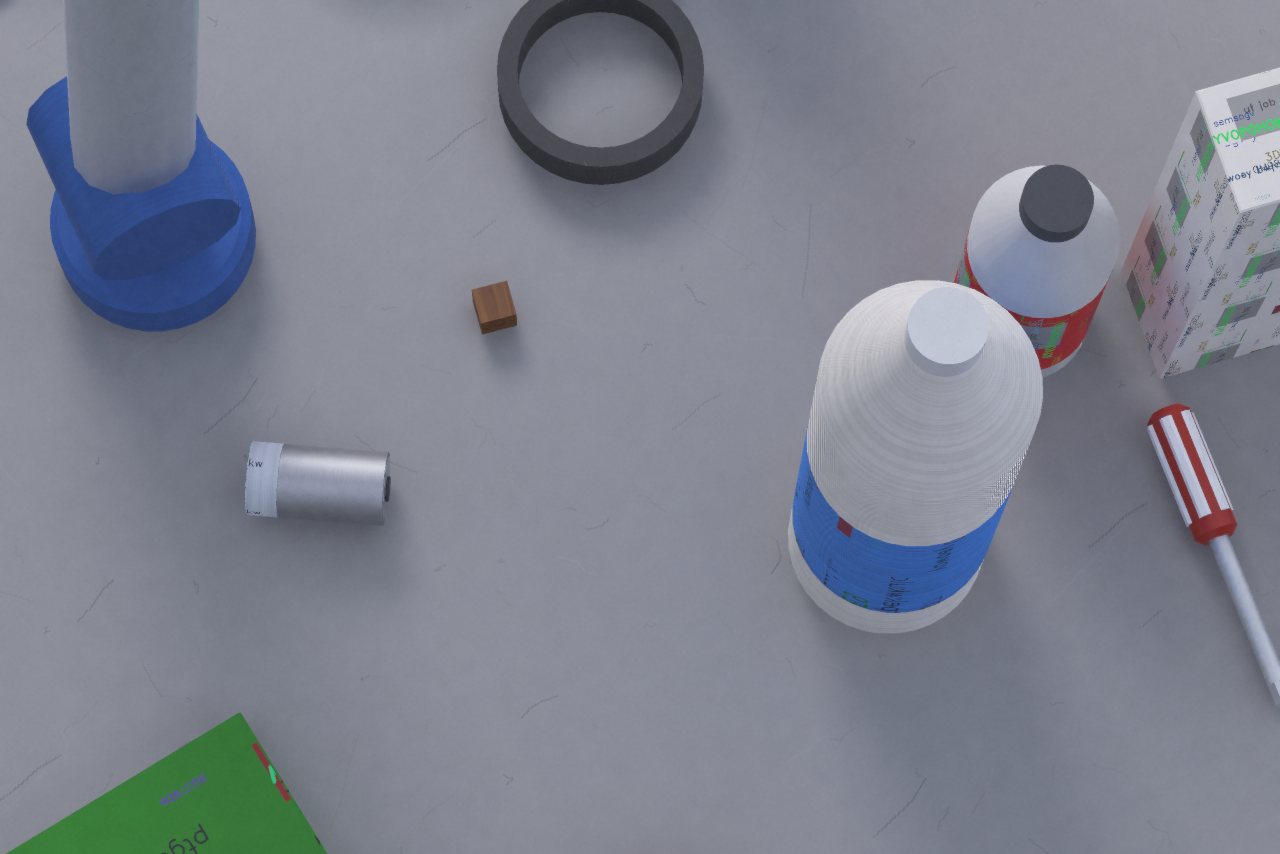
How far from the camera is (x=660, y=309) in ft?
5.723

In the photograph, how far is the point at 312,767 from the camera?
5.522 feet

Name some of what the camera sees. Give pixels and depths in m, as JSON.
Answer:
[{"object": "bottle", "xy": [1043, 255], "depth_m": 1.614}, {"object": "battery", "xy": [317, 483], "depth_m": 1.686}]

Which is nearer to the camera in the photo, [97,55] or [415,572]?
[97,55]

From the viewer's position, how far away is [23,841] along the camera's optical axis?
1.672 meters

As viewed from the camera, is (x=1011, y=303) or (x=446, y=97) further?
(x=446, y=97)

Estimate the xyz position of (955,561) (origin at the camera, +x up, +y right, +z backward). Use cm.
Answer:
(-5.6, 13.1, -159.7)

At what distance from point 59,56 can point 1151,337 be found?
0.518 meters

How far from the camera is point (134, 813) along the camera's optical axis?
1.649 metres

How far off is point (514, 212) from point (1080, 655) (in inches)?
12.87

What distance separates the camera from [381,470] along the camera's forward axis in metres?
1.688

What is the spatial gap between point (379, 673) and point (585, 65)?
30.2 cm

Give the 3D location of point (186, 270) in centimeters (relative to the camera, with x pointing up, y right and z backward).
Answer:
(7.0, -20.2, -171.0)

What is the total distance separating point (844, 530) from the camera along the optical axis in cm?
157.0

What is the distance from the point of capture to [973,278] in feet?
5.432

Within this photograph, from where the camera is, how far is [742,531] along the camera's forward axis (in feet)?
5.628

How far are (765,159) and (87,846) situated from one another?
0.440m

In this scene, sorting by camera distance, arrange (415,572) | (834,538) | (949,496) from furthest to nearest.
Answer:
1. (415,572)
2. (834,538)
3. (949,496)
